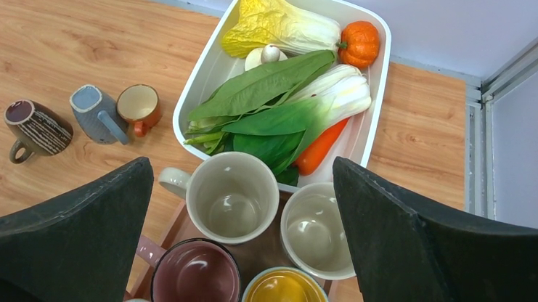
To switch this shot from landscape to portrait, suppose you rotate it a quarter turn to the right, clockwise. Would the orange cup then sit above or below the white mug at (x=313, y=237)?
Above.
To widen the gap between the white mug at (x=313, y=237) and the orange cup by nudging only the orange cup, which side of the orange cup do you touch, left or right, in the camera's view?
Right.
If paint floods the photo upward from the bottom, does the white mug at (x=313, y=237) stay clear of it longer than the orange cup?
No.
